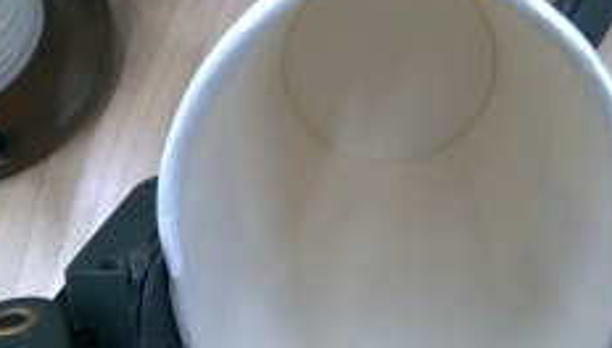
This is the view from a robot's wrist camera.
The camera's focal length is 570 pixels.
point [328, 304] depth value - 103 mm
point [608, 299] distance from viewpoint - 77 mm
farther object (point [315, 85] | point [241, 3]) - point [241, 3]
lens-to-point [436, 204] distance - 128 mm
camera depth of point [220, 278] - 88 mm
